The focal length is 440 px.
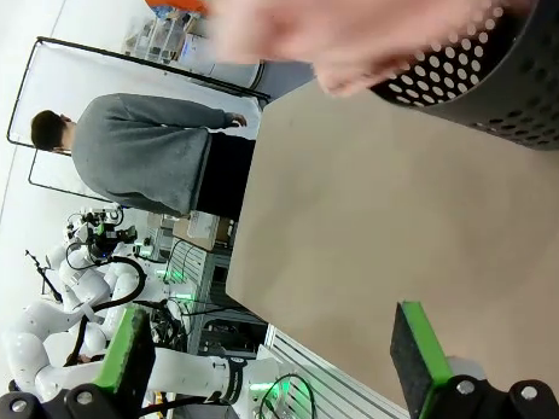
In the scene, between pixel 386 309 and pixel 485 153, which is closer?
pixel 485 153

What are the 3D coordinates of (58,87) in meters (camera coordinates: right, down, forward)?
(-1.914, -1.057, 3.375)

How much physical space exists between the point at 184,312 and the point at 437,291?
183.1 centimetres

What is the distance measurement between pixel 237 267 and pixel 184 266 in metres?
1.404

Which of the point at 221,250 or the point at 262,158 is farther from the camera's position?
the point at 221,250

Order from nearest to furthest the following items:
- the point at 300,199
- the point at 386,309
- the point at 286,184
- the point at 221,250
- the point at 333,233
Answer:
the point at 386,309
the point at 333,233
the point at 300,199
the point at 286,184
the point at 221,250

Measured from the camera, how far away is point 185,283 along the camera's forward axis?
2423 mm

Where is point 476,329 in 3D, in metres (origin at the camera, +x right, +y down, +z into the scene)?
(0.233, 0.141, 0.469)

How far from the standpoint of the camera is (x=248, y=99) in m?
3.984

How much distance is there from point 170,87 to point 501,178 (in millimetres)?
3677

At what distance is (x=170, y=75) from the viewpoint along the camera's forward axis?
3.763m

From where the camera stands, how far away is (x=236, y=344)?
2573 millimetres

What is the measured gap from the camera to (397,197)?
2.188 feet

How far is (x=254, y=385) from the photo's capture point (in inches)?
43.36

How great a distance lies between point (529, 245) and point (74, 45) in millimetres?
3866

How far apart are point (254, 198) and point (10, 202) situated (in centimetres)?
305.5

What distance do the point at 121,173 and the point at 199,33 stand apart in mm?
2364

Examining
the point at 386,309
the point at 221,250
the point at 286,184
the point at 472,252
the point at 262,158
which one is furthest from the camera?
the point at 221,250

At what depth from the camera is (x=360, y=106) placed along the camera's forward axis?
2.722 feet

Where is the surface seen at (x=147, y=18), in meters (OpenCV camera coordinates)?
(-1.202, -1.761, 3.658)

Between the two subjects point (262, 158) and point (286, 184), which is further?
point (262, 158)

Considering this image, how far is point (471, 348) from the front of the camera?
46.7cm

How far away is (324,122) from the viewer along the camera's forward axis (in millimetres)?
960
